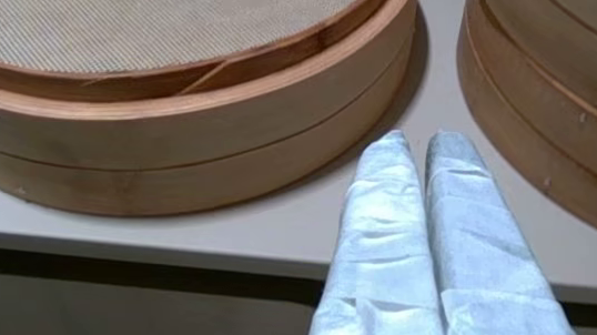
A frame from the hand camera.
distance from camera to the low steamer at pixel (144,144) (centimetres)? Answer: 29 centimetres from the camera.
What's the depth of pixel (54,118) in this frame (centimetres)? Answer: 28 centimetres, roughly.
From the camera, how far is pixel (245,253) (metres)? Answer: The depth is 0.30 metres.
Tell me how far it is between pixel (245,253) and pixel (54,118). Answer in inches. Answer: approx 4 inches
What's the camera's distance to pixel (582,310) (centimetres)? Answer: The camera is 32 centimetres from pixel (582,310).
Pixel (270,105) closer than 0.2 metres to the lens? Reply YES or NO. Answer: NO
